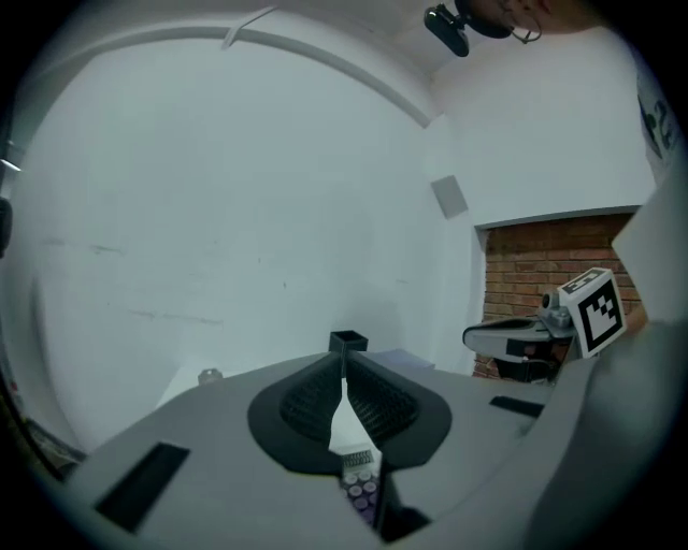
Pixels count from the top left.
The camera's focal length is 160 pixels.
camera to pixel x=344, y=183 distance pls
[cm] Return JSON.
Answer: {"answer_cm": 54.6}
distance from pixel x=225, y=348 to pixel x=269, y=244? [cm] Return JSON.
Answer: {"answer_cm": 32.1}
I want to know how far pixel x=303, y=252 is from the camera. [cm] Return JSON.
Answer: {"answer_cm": 47.9}
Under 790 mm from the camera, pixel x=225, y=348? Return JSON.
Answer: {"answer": true}
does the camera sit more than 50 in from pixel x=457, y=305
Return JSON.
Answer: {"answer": false}
